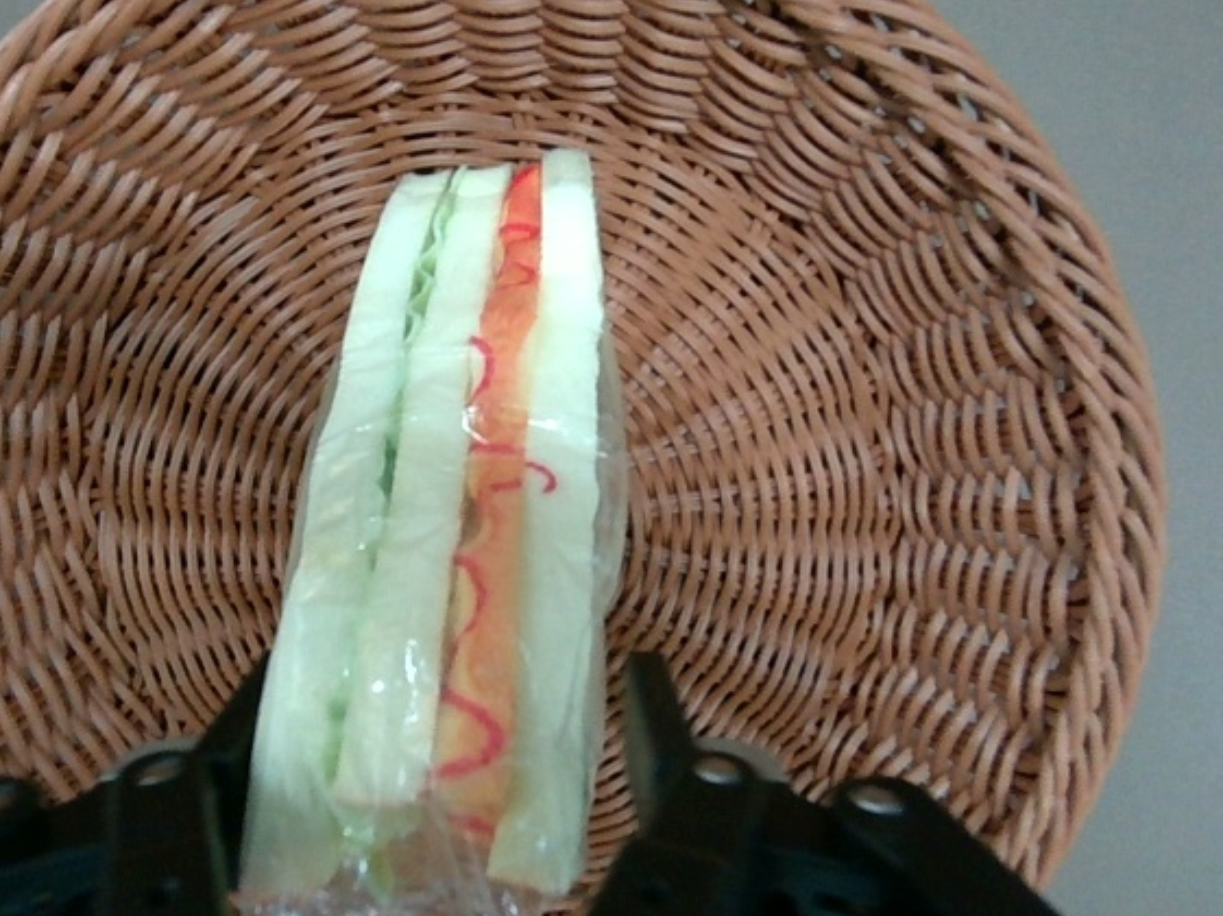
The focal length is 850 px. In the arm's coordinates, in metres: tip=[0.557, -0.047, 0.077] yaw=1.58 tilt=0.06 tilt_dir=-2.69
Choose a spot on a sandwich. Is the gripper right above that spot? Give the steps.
Sandwich: pixel (450, 581)
Where the gripper would land: (468, 687)
Error right in the image ~ 0.000 m
Error up in the image ~ 0.031 m
Image right, in the arm's axes = (cos(yaw), sin(yaw)) = (cos(1.58), sin(1.58)) = (-0.009, 1.000)
Image up, in the arm's axes = (-sin(yaw), cos(yaw)) = (-1.000, -0.009)
Move = error right * image right + error up * image up = 0.000 * (-0.009, 1.000) + 0.031 * (-1.000, -0.009) = (-0.031, 0.000) m
New position = tip + move = (0.557, -0.047) + (-0.031, 0.000) = (0.526, -0.047) m
Length of the move = sqrt((-0.031)**2 + 0.000**2) = 0.031 m
Lined up (within 0.02 m)? 0.031 >= 0.02, so no
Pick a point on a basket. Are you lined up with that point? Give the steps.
Basket: pixel (875, 319)
Where the gripper would land: (468, 687)
Error right in the image ~ 0.098 m
Error up in the image ~ 0.070 m
Image right, in the arm's axes = (cos(yaw), sin(yaw)) = (cos(1.58), sin(1.58)) = (-0.009, 1.000)
Image up, in the arm's axes = (-sin(yaw), cos(yaw)) = (-1.000, -0.009)
Move = error right * image right + error up * image up = 0.098 * (-0.009, 1.000) + 0.070 * (-1.000, -0.009) = (-0.071, 0.097) m
New position = tip + move = (0.557, -0.047) + (-0.071, 0.097) = (0.486, 0.050) m
Length of the move = sqrt((-0.071)**2 + 0.097**2) = 0.120 m
Lined up (within 0.02 m)? 0.120 >= 0.02, so no
